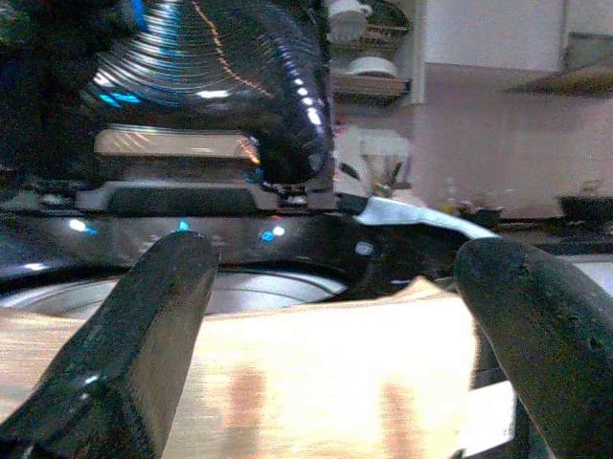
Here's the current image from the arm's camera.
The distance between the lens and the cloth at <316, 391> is 22.4 centimeters.
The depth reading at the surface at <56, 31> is 49.1 centimeters.
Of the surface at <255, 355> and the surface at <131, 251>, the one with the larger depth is the surface at <131, 251>.
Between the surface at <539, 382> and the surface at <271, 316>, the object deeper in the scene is the surface at <271, 316>.
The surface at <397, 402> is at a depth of 23.1 centimeters.
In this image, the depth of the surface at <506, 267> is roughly 8.2 centimeters.
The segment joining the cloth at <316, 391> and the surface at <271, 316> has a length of 5.0 centimeters.
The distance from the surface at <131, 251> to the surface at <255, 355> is 38.3 centimeters.
